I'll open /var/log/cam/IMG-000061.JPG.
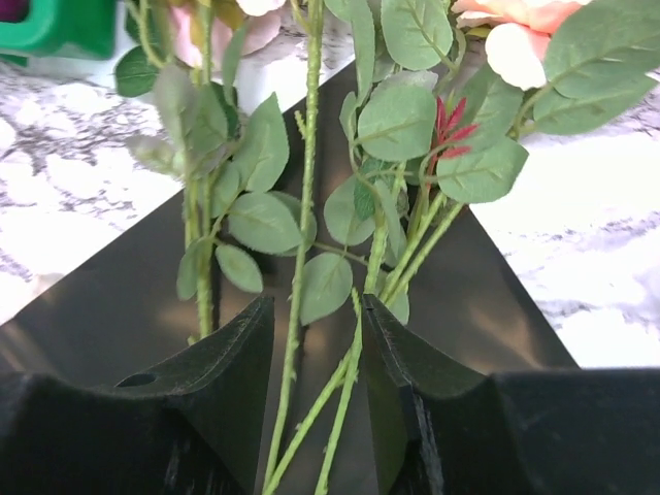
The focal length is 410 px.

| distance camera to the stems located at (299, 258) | 223 mm |
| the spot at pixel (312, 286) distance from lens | 233 mm |
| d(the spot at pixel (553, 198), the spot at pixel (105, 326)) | 282 mm |
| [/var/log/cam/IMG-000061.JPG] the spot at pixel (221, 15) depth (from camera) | 203 mm |
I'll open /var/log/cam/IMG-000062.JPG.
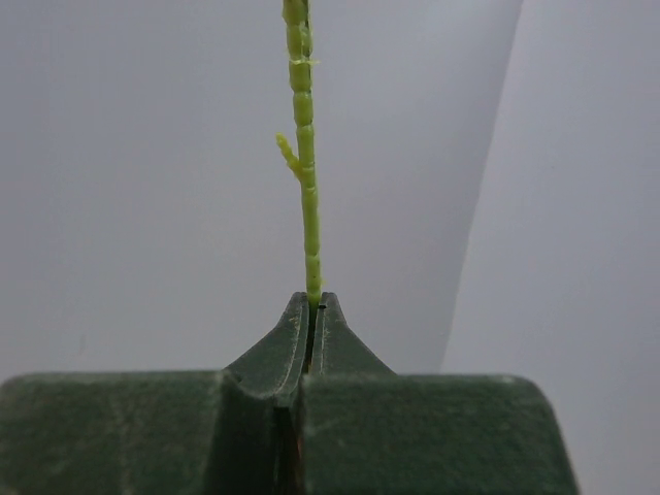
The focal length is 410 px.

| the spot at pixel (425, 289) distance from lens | 647 mm |
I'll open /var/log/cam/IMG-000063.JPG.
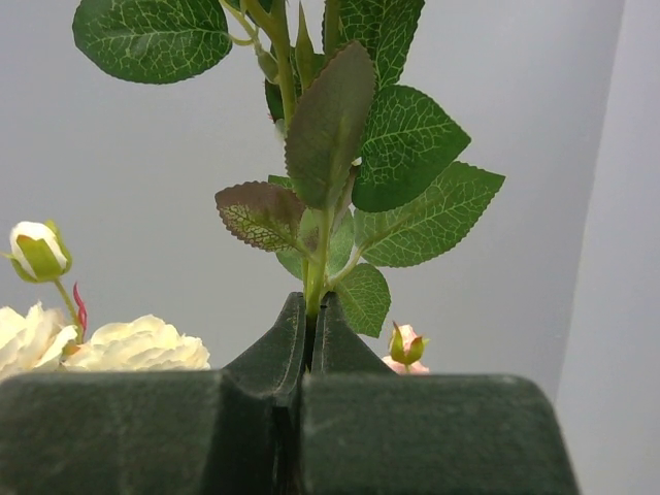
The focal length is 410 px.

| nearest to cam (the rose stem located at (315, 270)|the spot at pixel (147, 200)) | The rose stem located at (315, 270) |
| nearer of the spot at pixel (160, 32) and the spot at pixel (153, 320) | The spot at pixel (160, 32) |
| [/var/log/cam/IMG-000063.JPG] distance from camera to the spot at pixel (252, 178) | 550 mm |
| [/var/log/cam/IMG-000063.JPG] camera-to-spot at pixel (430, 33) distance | 526 mm |
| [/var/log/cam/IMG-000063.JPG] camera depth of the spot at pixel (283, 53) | 106 mm |
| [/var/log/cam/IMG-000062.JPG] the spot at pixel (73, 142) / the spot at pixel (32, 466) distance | 494 mm |
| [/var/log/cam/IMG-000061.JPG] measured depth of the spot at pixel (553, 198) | 217 mm |
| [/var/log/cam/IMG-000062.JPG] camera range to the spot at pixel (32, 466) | 30 mm |
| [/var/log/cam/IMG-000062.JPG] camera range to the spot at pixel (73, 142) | 431 mm |
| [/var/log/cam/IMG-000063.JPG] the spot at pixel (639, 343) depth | 494 mm |
